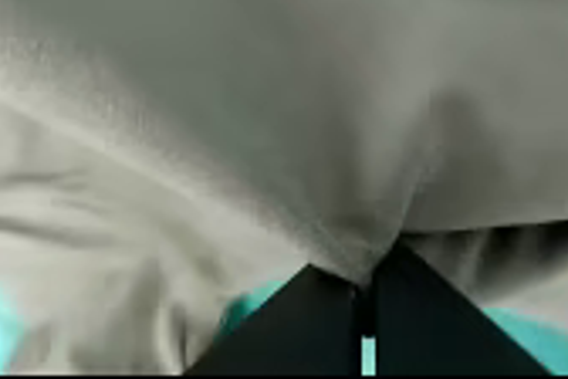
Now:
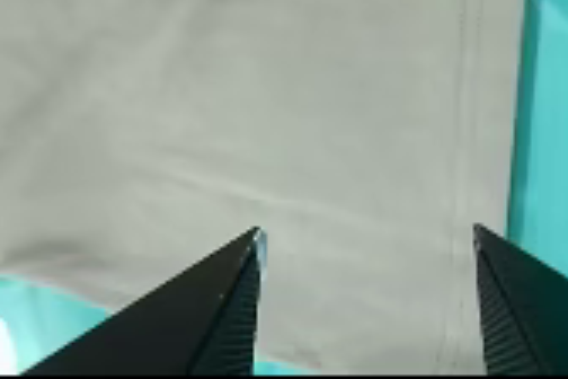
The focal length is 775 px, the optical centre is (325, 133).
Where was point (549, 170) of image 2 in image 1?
out of view
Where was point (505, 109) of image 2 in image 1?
out of view
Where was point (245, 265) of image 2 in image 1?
on the gripper
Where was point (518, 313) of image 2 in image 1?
on the gripper
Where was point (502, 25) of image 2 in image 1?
out of view
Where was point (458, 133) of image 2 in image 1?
out of view
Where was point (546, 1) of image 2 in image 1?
out of view
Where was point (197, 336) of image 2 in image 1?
on the gripper
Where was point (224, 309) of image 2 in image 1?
on the gripper
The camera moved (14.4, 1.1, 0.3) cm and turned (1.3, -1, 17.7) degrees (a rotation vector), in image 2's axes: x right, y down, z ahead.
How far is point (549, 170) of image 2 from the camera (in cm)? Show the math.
Match in image 1: out of view, so can't triangulate
Depth by eye ≈ 28.8 cm
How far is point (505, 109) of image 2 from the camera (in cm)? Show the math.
Match in image 1: out of view, so can't triangulate
Depth by eye ≈ 28.7 cm
